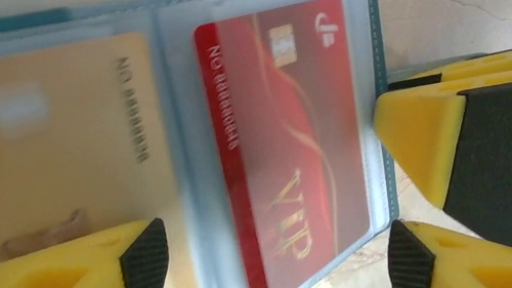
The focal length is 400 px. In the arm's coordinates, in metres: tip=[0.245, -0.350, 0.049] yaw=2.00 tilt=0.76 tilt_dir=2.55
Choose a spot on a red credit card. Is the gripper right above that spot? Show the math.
Red credit card: at (286, 141)
Where the gripper would land: (232, 217)
Offset right in the picture: about 0.018 m
Offset up in the picture: about 0.018 m
Picture right, in the arm's axes = (cos(yaw), sin(yaw)) = (cos(2.00), sin(2.00)) = (-0.416, 0.909)
Picture up, in the arm's axes = (-sin(yaw), cos(yaw)) = (-0.909, -0.416)
Move = offset right * picture right + offset up * picture up = 0.018 * (-0.416, 0.909) + 0.018 * (-0.909, -0.416) = (-0.024, 0.009) m
Target = tip + move = (0.245, -0.350) + (-0.024, 0.009) = (0.221, -0.341) m
Distance to move = sqrt((-0.024)^2 + 0.009^2) = 0.026 m
Lined up (within 0.02 m)? 0.026 >= 0.02, so no
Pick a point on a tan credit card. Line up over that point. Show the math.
Tan credit card: at (54, 141)
Where the gripper would land: (232, 217)
Offset right in the picture: about -0.041 m
Offset up in the picture: about 0.026 m
Picture right, in the arm's axes = (cos(yaw), sin(yaw)) = (cos(2.00), sin(2.00)) = (-0.416, 0.909)
Picture up, in the arm's axes = (-sin(yaw), cos(yaw)) = (-0.909, -0.416)
Move = offset right * picture right + offset up * picture up = -0.041 * (-0.416, 0.909) + 0.026 * (-0.909, -0.416) = (-0.007, -0.048) m
Target = tip + move = (0.245, -0.350) + (-0.007, -0.048) = (0.238, -0.398) m
Distance to move = sqrt((-0.007)^2 + (-0.048)^2) = 0.049 m
Lined up already (within 0.02 m)? 0.049 >= 0.02, so no
